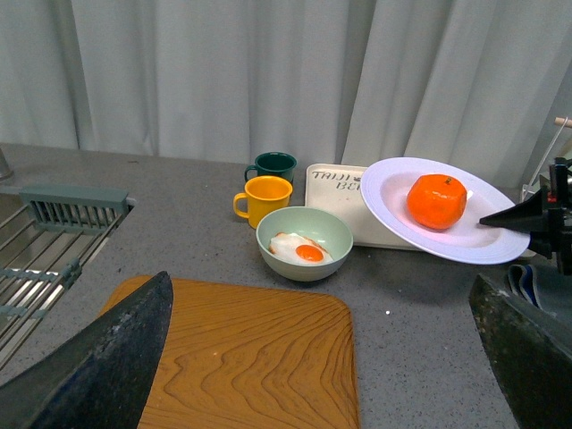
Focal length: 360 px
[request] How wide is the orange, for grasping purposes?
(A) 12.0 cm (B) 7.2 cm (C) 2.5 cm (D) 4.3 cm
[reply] B
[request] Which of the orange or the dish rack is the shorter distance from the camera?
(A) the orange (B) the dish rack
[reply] A
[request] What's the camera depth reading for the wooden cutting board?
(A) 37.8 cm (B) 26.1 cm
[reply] A
